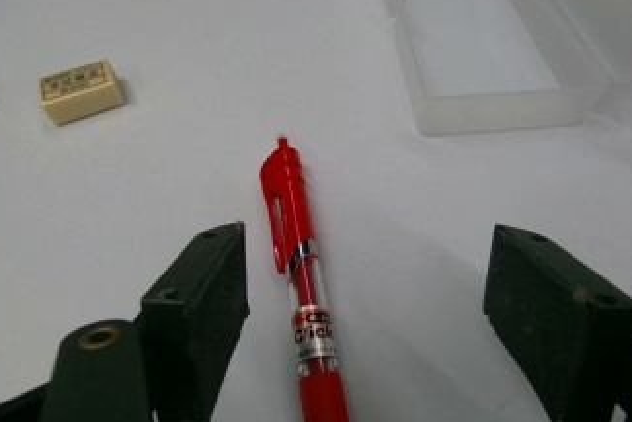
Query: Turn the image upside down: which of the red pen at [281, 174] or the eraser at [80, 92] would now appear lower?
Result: the eraser
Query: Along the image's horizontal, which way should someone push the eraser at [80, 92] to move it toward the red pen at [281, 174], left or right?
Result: right
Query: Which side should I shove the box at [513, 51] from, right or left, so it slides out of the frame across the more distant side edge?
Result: right
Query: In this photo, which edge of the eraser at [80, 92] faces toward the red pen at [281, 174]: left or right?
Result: right
